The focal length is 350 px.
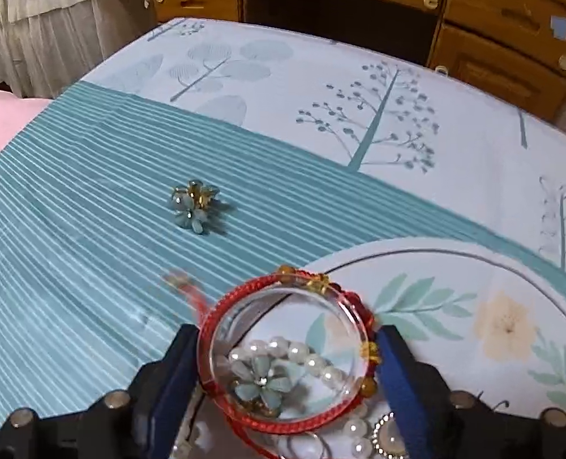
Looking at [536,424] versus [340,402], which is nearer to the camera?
[536,424]

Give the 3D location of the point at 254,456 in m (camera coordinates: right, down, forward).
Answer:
(-0.010, 0.078, 0.100)

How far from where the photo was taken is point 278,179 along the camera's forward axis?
169 mm

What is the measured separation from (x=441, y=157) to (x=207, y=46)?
206 mm

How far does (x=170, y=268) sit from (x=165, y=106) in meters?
0.121

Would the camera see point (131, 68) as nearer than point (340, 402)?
No

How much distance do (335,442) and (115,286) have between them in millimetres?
109

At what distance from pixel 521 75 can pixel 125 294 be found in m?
0.829

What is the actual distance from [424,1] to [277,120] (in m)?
0.640

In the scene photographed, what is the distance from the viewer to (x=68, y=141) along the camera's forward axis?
0.195 meters

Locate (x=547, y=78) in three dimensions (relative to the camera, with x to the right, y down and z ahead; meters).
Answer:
(0.580, -0.340, 0.545)

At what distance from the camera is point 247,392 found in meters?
0.106

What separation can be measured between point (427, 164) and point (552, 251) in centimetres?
8.6

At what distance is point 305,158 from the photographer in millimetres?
177

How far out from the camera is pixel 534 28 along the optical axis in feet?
1.586

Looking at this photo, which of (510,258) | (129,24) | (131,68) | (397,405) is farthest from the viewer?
(129,24)

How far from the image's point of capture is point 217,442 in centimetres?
10.3

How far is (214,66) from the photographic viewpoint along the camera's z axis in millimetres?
236

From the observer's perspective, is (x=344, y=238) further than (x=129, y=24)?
No

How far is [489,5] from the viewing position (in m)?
0.505

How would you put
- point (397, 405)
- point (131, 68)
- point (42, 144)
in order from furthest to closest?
point (131, 68) → point (42, 144) → point (397, 405)

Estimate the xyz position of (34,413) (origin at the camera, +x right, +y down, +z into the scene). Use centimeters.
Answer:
(-6.4, 4.7, 6.2)

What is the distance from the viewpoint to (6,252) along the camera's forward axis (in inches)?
5.78
